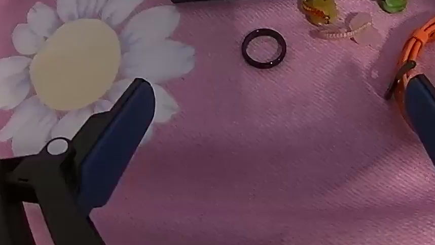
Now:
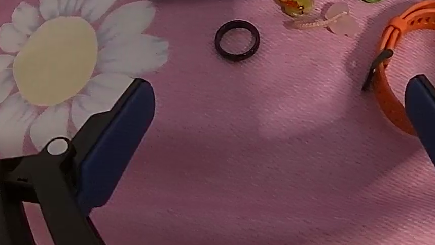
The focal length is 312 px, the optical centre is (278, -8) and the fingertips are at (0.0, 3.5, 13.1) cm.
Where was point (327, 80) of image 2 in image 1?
[351, 89]
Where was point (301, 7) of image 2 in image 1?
[327, 17]
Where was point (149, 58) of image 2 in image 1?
[174, 64]
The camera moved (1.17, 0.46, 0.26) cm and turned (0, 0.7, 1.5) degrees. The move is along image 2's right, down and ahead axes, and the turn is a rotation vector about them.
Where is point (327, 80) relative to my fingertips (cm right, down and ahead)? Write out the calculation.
Match in image 1: (351, 89)
Lens distortion: too large to triangulate
Depth ≈ 13.7 cm
Right of the camera = (x - centre x) * depth / focal length = (327 - 278) * 13.7 / 312 = 2.2 cm
Down from the camera = (y - centre y) * depth / focal length = (80 - (-8)) * 13.7 / 312 = 3.9 cm
From the fingertips = (right, down, depth) - fingertips = (2.2, 3.9, 13.7) - (0.0, 3.5, 13.1) = (2.2, 0.4, 0.6) cm
Would the fingertips close on that exact spot? maybe
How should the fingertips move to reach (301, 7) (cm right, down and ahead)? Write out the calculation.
Match in image 1: (327, 17)
Lens distortion: small
Without the rotation = (327, 17) rotated by (0, -0.7, -1.5) degrees = (324, 16)
Shift in x = 324 - 301 = 23 px
Pixels from centre = 324 - 278 = 46 px
Depth = (focal length * move right - pixels from centre * move ahead) / shift = (312 * 1.17 - 46 * 0.26) / 23 = (365.04 - 11.96) / 23 = 353.08 / 23 = 15.4 cm
Right of the camera = (x - centre x) * depth / focal length = (301 - 278) * 15.4 / 312 = 1.1 cm
Down from the camera = (y - centre y) * depth / focal length = (7 - (-8)) * 15.4 / 312 = 0.7 cm
From the fingertips = (right, down, depth) - fingertips = (1.1, 0.7, 15.4) - (0.0, 3.5, 13.1) = (1.1, -2.8, 2.3) cm
Would the fingertips close on that exact spot? no
